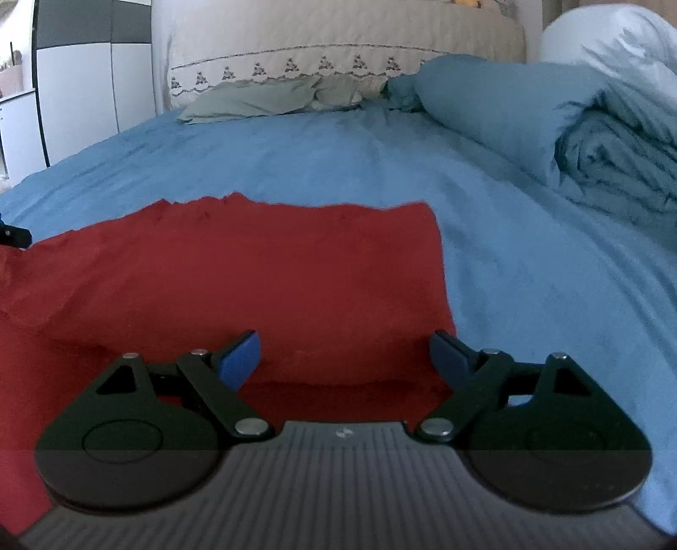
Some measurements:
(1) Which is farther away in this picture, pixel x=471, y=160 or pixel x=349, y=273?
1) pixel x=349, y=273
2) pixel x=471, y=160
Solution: 2
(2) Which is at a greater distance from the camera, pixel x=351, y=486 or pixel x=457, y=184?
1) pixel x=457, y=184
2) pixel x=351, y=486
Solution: 1
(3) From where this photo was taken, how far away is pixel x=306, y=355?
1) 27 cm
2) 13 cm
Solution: 2
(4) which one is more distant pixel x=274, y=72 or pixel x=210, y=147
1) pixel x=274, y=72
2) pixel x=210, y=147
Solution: 1
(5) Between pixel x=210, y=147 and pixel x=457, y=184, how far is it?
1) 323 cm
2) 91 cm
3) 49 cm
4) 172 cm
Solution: 3
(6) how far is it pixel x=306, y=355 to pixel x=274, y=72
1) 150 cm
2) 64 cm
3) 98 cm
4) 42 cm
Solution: 1
